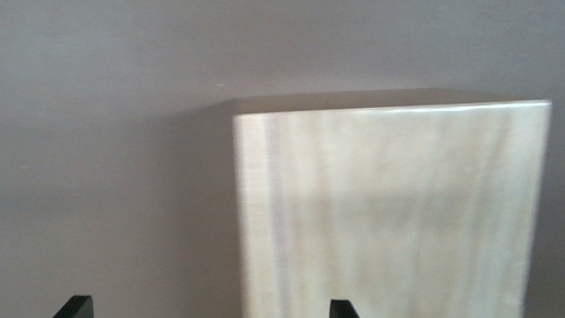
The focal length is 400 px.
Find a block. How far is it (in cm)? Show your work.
Location: (389, 201)
Edges: (242, 257), (531, 242)
Apparent size = sqrt((531 - 242)^2 + (257 - 242)^2) = 289 px
Real size: about 25.7 cm
Distance = focal length * real size / apparent size = 400 * 25.7 / 289 = 35.6 cm
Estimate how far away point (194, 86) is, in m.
0.53
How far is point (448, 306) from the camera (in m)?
0.37
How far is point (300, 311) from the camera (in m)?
0.37
